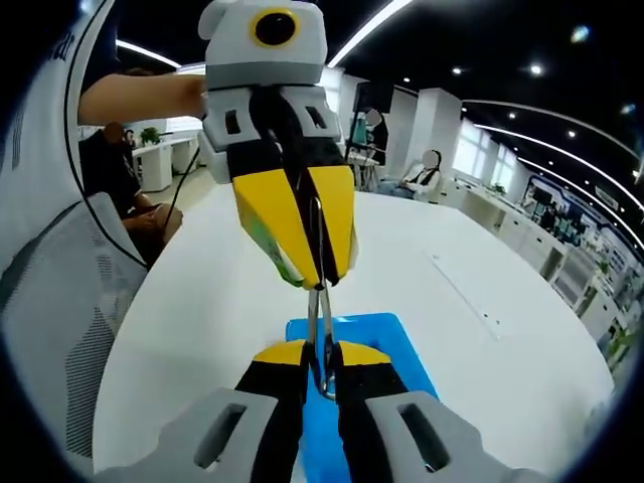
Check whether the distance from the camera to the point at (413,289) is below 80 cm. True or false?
true
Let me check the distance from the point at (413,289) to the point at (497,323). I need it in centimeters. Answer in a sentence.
I'd say 20.0 cm.
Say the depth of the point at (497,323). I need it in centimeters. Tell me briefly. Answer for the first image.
Depth: 28.9 cm.
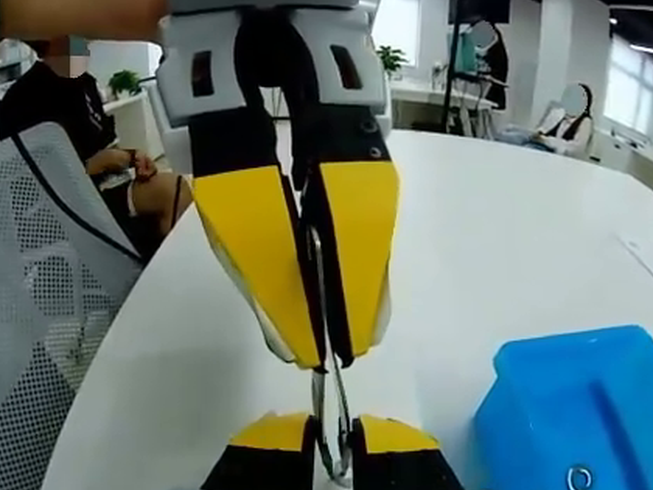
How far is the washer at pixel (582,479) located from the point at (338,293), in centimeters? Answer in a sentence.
They're about 17.2 cm apart.
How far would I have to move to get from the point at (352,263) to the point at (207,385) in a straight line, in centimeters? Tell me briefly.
~13.6 cm
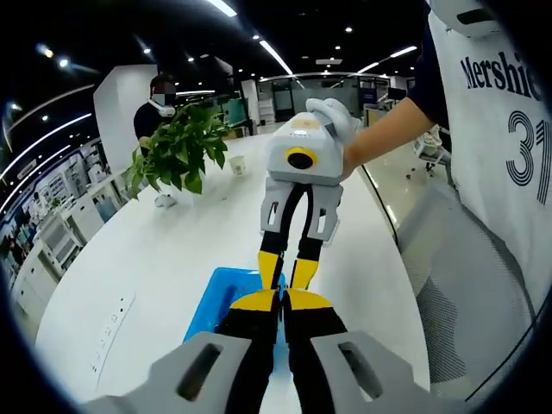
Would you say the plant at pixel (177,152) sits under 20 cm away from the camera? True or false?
false
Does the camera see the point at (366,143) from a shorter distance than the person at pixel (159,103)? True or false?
true
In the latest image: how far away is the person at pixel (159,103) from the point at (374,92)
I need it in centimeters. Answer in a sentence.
I'd say 629.7 cm.
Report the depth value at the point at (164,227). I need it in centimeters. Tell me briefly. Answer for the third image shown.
Close to 51.9 cm.
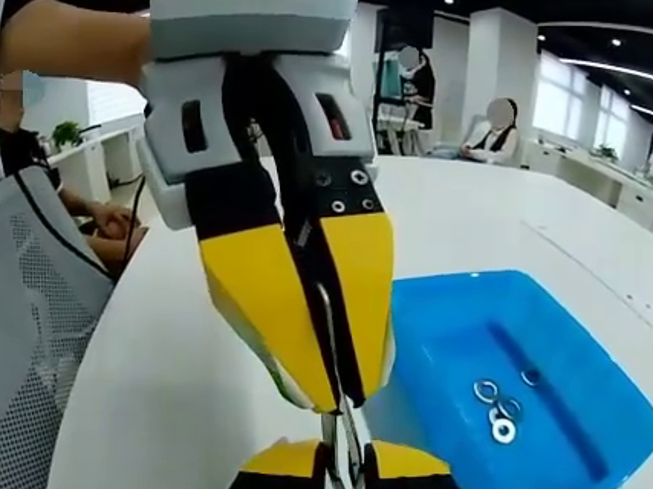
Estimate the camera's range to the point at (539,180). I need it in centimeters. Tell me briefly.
Maybe 84.0 cm.
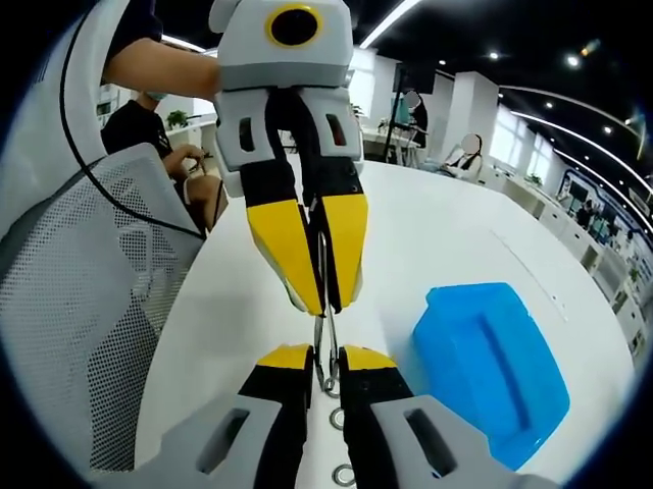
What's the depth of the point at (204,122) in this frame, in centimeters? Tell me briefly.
Roughly 318.2 cm from the viewpoint.
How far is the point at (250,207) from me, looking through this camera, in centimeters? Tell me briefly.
Depth: 8.0 cm.
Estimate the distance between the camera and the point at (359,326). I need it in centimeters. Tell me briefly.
18.7 cm.
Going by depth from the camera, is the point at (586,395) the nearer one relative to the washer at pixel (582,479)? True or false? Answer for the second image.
false
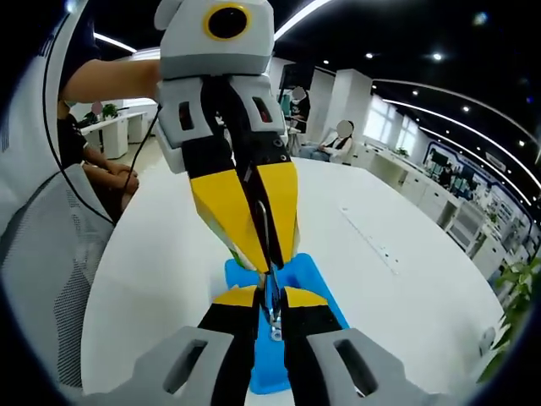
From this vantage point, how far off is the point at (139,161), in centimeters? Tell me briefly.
226.0 cm from the camera.
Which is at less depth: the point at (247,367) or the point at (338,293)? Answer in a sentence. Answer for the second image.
The point at (338,293) is nearer the lens.
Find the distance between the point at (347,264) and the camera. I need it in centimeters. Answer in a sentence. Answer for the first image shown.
It's roughly 7.8 cm from the lens.
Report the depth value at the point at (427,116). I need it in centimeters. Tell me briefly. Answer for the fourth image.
253.0 cm from the camera.
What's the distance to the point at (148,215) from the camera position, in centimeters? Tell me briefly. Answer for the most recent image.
32.1 cm.
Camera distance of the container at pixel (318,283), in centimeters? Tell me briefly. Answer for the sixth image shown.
Maybe 21.9 cm.
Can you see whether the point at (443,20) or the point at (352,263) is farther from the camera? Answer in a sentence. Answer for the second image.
The point at (443,20) is further.
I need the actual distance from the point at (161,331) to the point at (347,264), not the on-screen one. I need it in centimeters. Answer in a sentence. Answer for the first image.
I'd say 25.7 cm.
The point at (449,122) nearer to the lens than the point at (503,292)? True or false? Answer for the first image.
false
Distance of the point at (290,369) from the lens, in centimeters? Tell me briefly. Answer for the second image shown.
Around 17.7 cm.
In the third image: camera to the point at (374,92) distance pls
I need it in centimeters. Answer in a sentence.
The point at (374,92) sits about 461.1 cm away.
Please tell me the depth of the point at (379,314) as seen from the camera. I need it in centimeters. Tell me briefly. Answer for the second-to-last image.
Around 20.1 cm.
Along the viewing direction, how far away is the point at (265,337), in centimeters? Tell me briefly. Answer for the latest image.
17.8 cm or so.
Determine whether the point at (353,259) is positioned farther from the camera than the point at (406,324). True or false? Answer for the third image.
true
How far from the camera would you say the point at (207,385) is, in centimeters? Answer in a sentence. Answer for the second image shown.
The point at (207,385) sits about 16.5 cm away.
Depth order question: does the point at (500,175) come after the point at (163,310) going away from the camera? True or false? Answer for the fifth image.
true
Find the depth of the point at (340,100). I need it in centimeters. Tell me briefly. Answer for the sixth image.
Roughly 357.0 cm.
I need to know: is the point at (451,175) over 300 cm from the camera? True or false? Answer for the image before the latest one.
false
